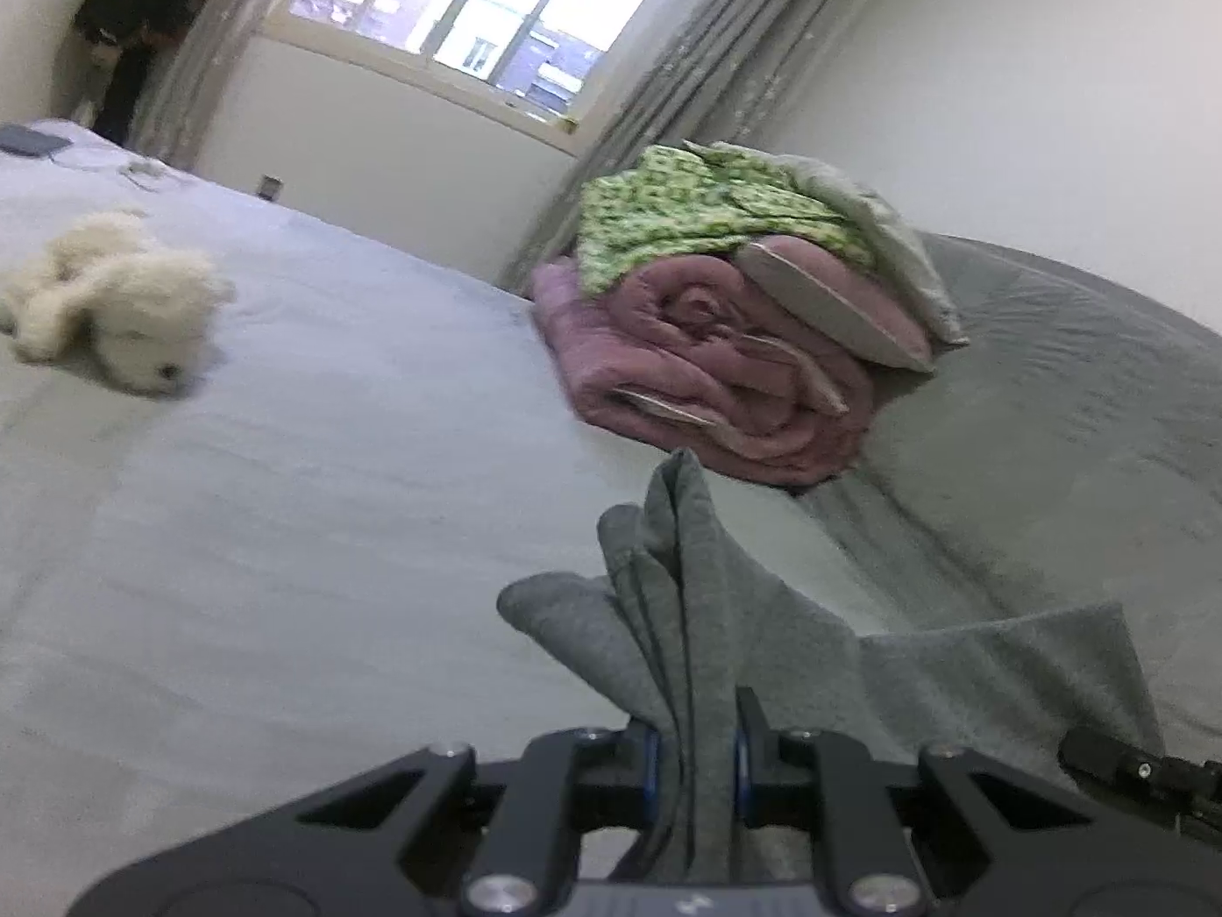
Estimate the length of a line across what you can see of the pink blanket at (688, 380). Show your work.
Physical span ≈ 29.9 cm
Endpoints: (663, 447), (732, 266)
Span in the image = √((732 − 663)² + (447 − 266)²) = 194 px
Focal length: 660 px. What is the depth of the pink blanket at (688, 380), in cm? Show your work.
Depth = focal length × physical span / span in the image = 660 × 29.9 / 194 = 101.7 cm
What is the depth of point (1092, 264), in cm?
98.7
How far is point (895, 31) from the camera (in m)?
1.78
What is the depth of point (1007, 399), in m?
0.95
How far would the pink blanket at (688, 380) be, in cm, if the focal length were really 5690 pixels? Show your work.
Depth = focal length × physical span / span in the image = 5690 × 29.9 / 194 = 877.0 cm
